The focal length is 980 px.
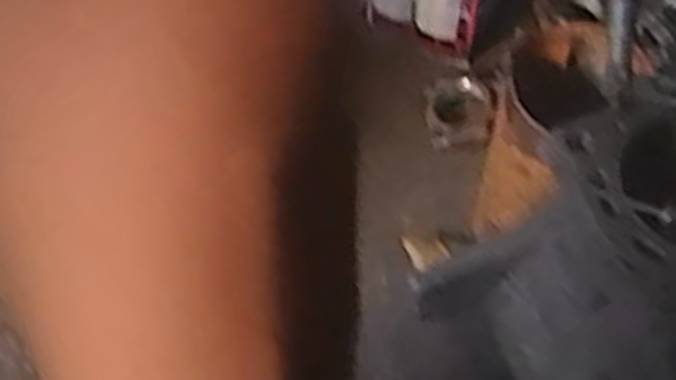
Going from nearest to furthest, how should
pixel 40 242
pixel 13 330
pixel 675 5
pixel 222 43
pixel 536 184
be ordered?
1. pixel 222 43
2. pixel 40 242
3. pixel 536 184
4. pixel 13 330
5. pixel 675 5

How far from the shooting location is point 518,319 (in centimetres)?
60.5

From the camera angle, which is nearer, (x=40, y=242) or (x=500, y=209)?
(x=40, y=242)

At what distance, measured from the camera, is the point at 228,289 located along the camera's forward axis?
0.175 meters

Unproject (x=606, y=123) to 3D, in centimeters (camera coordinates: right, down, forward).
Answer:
(14.2, -3.5, 52.6)

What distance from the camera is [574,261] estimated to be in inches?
20.89

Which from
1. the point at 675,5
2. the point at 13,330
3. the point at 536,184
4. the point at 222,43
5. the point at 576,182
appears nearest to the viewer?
the point at 222,43

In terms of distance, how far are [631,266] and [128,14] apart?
1.221 ft

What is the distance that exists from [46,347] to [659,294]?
0.343 meters

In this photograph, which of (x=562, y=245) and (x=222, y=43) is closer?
(x=222, y=43)

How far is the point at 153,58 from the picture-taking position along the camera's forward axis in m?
0.164

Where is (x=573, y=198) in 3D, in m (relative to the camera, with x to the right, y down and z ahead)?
(0.123, 0.005, 0.518)

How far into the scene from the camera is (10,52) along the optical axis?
17.4 centimetres

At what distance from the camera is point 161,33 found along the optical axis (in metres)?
0.163

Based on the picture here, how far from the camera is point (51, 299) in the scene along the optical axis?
0.625 feet

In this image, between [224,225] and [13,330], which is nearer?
[224,225]

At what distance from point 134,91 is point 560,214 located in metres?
0.405

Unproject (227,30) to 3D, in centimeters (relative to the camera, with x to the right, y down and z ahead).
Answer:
(-1.8, -2.6, 16.1)

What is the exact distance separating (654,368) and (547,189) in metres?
0.206

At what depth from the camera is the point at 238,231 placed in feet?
0.565

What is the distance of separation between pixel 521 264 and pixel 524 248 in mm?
11

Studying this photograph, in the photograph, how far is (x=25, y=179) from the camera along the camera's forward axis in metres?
0.183

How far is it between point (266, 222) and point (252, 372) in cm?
2.9
